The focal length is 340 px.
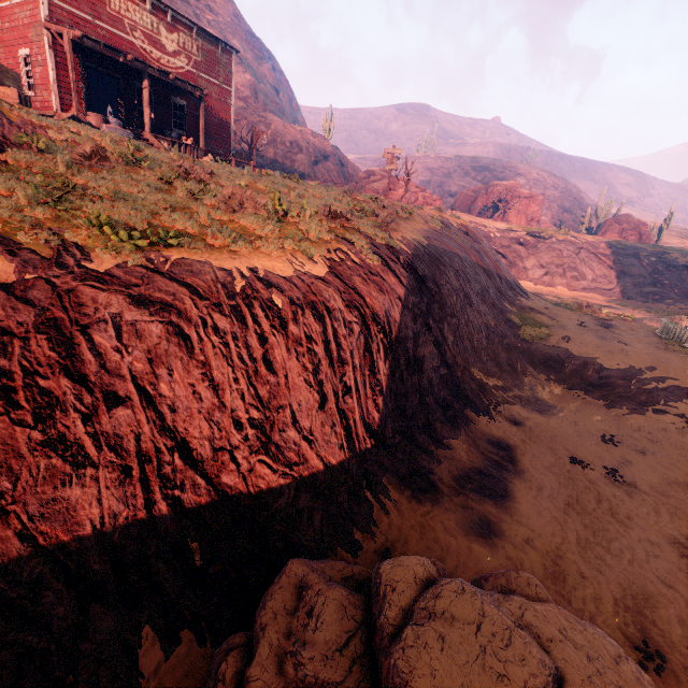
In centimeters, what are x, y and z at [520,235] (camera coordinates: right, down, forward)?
(1833, -1120, 3566)

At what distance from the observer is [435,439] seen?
9.66m

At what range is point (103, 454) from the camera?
4766mm

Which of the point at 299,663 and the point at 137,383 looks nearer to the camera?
the point at 299,663

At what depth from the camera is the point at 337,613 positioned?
387 centimetres

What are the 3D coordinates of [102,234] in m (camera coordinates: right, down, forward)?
(-4.35, -1.97, 6.20)

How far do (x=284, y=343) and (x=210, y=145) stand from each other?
819 inches

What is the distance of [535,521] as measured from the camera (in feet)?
25.4

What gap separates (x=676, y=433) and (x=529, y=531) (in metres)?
8.63

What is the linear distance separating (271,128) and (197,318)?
1572 inches

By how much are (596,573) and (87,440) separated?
362 inches

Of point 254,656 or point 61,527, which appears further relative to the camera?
point 61,527

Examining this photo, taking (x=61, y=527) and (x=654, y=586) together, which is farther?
(x=654, y=586)

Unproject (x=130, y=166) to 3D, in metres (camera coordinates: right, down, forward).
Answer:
(-6.51, -5.43, 10.50)

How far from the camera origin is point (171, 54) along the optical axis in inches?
719

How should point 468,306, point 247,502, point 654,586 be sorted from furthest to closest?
point 468,306 → point 654,586 → point 247,502

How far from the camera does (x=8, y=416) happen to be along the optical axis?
14.1ft

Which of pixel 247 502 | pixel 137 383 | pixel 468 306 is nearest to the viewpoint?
pixel 137 383

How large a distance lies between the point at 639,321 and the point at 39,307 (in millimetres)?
29209

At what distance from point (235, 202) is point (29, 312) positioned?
5.75m

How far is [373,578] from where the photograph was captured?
167 inches

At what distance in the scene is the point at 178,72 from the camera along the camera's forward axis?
18.8 m

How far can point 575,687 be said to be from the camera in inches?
137
